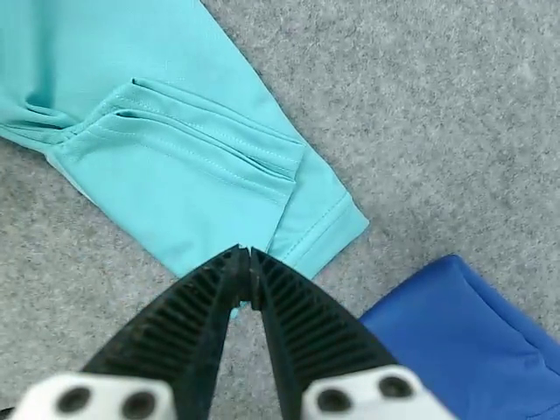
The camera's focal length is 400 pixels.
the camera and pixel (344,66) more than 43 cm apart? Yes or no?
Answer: No.
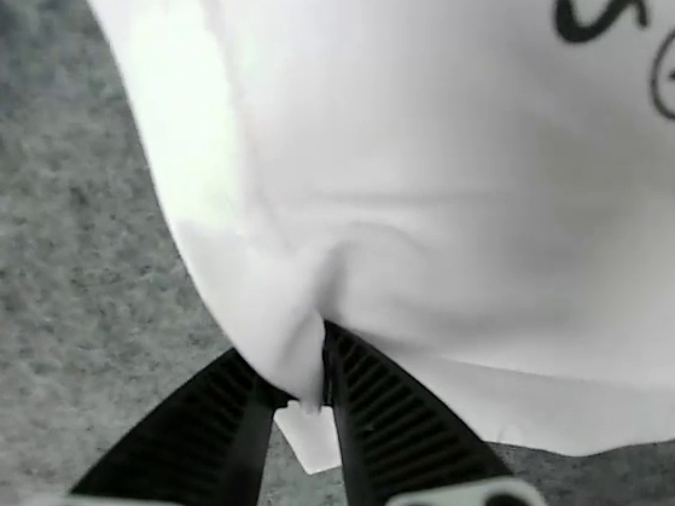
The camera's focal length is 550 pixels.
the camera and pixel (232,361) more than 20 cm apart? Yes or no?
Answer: No.
